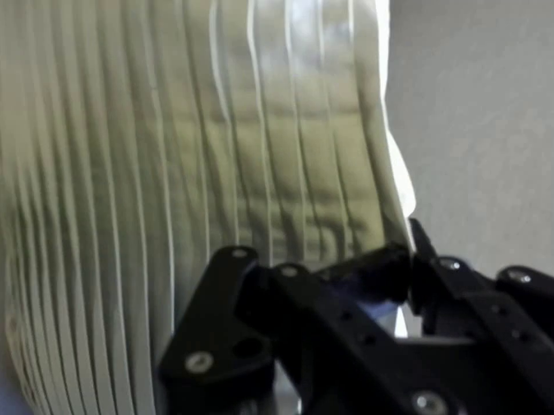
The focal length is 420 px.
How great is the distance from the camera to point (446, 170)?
13.09 inches

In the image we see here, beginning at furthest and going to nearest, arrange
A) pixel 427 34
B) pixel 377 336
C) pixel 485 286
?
pixel 427 34 > pixel 485 286 > pixel 377 336

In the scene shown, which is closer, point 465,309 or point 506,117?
point 465,309

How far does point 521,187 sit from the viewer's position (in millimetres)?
302

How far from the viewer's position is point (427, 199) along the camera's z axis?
331 millimetres

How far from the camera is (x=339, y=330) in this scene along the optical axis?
9.4cm

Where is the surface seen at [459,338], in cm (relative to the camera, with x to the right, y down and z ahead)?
(4.5, 3.3, 10.1)

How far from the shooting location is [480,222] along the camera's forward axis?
0.999ft

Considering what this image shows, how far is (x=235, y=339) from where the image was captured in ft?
0.309

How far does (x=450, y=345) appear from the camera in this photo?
0.302ft

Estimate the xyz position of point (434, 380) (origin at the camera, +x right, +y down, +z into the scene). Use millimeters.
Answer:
(27, 30, 72)

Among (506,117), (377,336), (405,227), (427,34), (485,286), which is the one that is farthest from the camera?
(427,34)

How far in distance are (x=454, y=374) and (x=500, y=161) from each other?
29.0cm

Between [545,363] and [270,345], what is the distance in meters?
0.055

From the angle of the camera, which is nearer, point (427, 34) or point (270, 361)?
point (270, 361)

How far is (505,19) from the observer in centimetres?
36.9

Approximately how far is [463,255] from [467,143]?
0.095 metres

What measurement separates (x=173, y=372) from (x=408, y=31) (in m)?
0.426

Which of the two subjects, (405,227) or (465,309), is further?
(405,227)

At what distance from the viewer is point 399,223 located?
0.509 feet

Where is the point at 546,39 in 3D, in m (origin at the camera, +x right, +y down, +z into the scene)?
(0.230, -0.144, 0.344)
